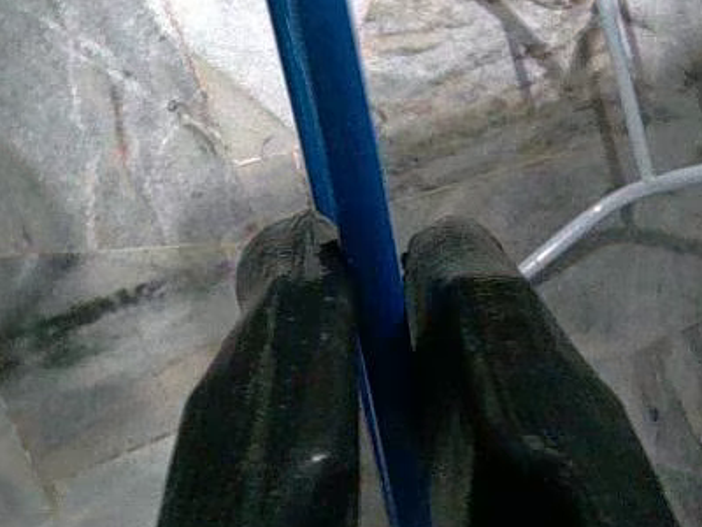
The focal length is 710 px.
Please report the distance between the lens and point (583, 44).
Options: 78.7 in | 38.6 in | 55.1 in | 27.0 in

38.6 in

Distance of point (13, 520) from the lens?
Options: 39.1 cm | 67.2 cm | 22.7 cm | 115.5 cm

67.2 cm

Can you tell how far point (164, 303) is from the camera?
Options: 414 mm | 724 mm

724 mm

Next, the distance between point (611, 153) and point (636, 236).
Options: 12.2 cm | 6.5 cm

12.2 cm

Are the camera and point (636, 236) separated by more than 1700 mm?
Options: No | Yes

No

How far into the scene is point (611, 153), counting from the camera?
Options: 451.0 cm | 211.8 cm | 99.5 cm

99.5 cm

